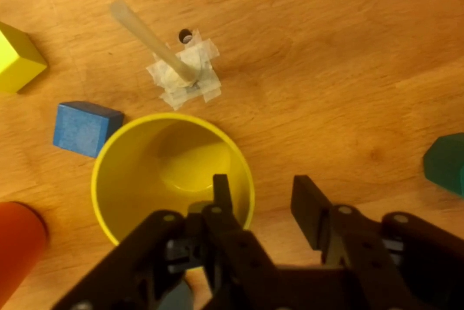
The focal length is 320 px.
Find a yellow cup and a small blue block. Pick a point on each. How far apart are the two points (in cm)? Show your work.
Yellow cup: pixel (129, 178), depth ≈ 18.8 cm
Small blue block: pixel (83, 128), depth ≈ 20.3 cm
Gap across the image ≈ 4.5 cm
Depth gap = 20.3 − 18.8 = 1.5 cm
Straight-line distance = √(gap across the image² + depth gap²) = √(4.5² + 1.5²) = 4.7 cm
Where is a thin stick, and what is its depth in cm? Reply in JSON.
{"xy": [154, 43], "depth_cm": 15.2}
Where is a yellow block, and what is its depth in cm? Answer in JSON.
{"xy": [0, 56], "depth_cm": 19.8}
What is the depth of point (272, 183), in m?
0.230
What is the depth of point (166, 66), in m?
0.218
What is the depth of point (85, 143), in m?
0.205
